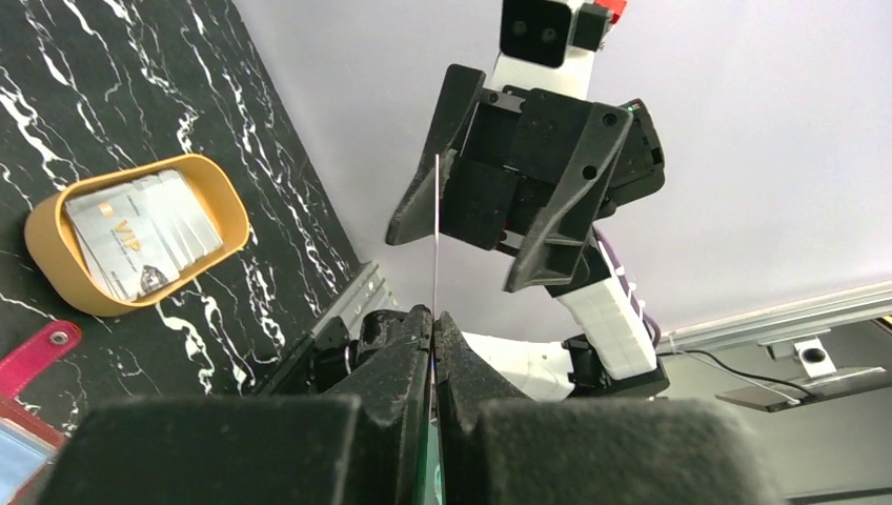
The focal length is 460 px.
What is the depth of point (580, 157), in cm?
23.5
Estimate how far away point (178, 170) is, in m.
0.445
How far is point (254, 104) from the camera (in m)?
0.635
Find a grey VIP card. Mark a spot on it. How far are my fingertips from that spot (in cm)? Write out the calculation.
Where the fingertips would meet: pixel (430, 311), depth ≈ 14.9 cm
Grey VIP card: pixel (122, 239), depth ≈ 36.9 cm
Ahead = object depth - fingertip depth = 36.9 - 14.9 = 22.0 cm
Right of the fingertips ≈ -25.6 cm
Down from the fingertips ≈ -3.2 cm
Distance = √(ahead² + right² + down²) = √(22.0² + (-25.6)² + (-3.2)²) = 33.9 cm
